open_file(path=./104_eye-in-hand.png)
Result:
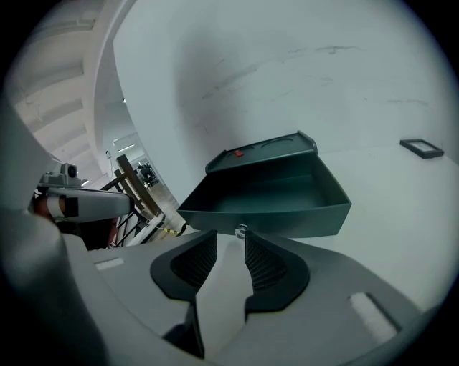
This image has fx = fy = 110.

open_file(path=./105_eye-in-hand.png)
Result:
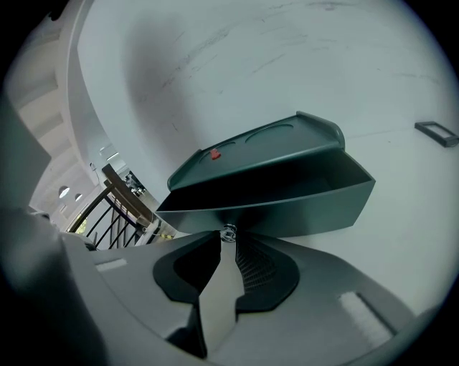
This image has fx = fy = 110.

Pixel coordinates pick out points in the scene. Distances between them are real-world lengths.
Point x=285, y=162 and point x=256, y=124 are 14.7 centimetres apart.
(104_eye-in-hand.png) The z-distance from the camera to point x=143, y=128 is 50.8 centimetres.
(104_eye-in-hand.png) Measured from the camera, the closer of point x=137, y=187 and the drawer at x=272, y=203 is the drawer at x=272, y=203.
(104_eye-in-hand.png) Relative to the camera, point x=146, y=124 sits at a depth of 48.2 centimetres.
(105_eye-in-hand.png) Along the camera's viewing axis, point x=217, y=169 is 14.5 centimetres out.
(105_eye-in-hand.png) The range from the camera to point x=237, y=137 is 22.5 centimetres.
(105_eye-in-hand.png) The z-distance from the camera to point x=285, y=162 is 9.8 centimetres.
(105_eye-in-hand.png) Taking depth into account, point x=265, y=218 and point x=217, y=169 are 8.6 centimetres apart.
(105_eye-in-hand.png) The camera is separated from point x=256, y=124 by 20.7 centimetres.
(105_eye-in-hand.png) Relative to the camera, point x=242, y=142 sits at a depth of 18.6 centimetres.
